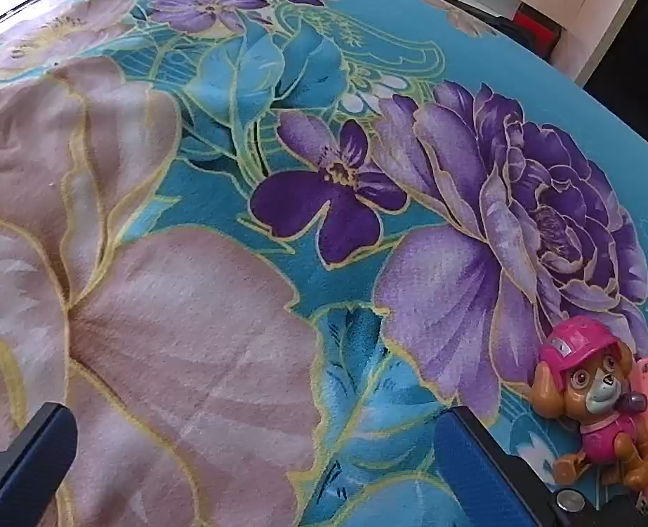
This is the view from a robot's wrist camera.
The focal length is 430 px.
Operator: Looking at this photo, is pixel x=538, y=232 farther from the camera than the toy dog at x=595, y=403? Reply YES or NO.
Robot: YES.
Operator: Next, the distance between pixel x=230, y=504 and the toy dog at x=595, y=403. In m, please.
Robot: It comes to 0.135 m.
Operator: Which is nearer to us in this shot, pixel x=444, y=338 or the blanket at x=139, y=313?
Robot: I'd say the blanket at x=139, y=313.
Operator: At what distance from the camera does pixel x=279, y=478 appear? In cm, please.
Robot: It's 12.0 cm away.
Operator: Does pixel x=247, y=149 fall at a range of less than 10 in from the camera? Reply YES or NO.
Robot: YES.
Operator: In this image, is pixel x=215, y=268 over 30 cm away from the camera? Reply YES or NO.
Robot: NO.
